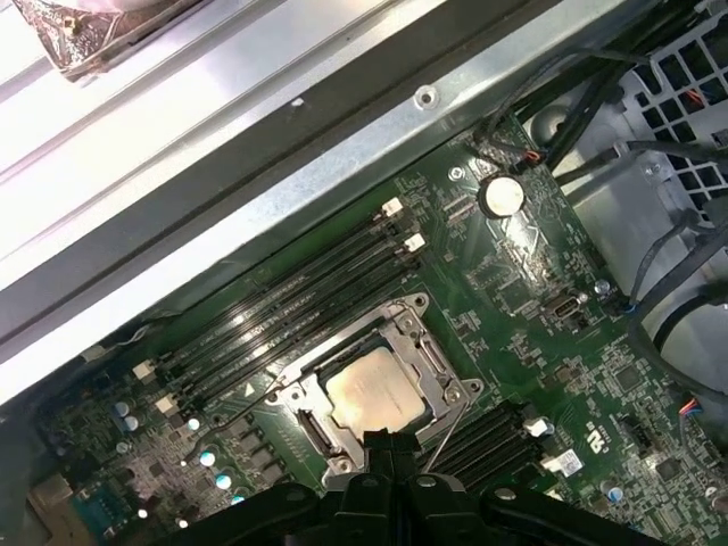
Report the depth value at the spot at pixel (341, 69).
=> It's about 8.8 cm away.
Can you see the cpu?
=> yes
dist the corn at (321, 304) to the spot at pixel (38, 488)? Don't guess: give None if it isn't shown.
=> None
